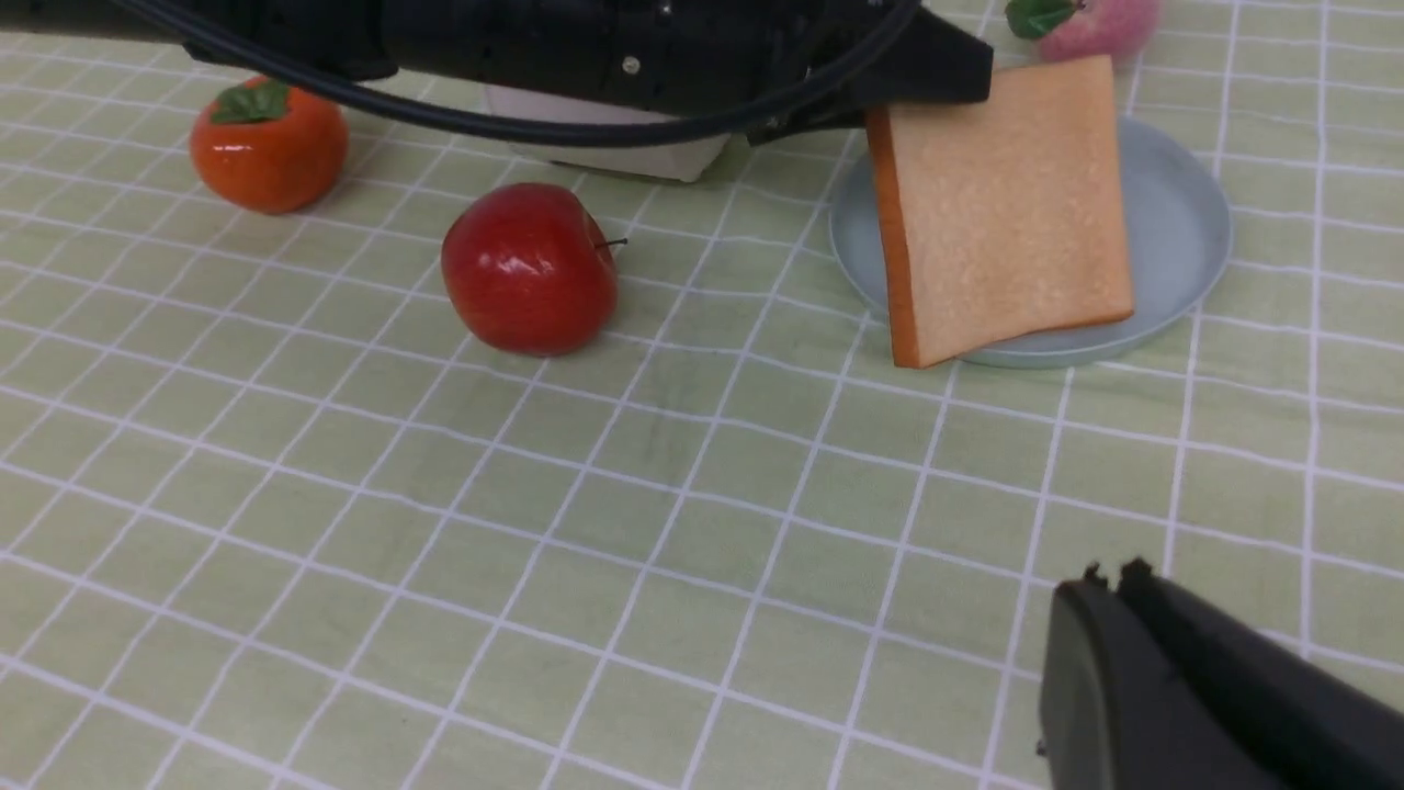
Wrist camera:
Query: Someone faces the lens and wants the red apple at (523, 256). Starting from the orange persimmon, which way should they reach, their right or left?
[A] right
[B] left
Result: B
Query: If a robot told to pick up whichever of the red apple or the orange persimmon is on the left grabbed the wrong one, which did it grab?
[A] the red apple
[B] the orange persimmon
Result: A
